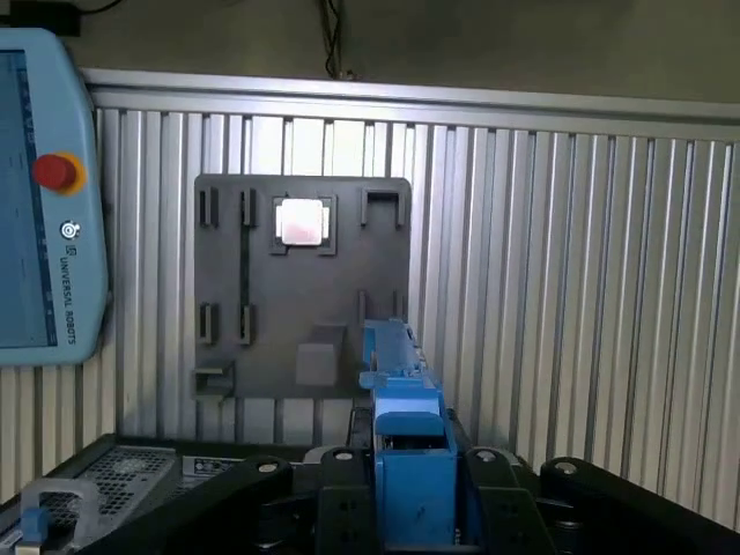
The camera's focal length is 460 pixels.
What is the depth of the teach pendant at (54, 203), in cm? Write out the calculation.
Actual size ≈ 29.0 cm
Opposite edges: (54, 35), (54, 364)
Apparent size = 364 − 35 = 329 px
Depth = focal length × actual size ÷ apparent size = 460 × 29.0 ÷ 329 = 40.5 cm
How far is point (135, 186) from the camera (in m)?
0.43
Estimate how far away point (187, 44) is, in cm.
122.6
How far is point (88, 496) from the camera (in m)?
0.32
